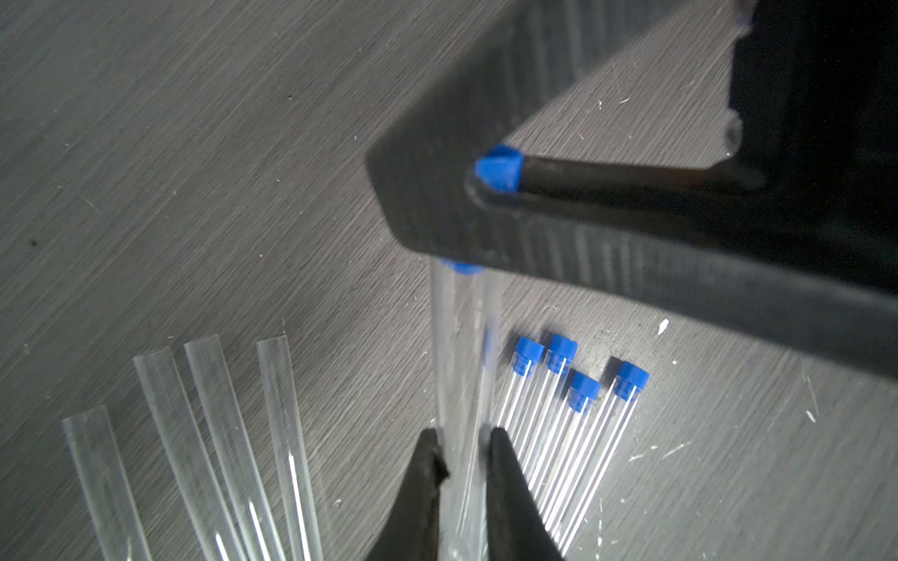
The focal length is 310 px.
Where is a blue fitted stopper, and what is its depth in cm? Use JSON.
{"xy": [634, 377], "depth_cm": 18.8}
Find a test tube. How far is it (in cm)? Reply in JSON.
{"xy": [463, 499], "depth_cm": 6.7}
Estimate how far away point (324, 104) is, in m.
0.198
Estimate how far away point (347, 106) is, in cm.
19.9
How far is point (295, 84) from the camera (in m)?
0.198
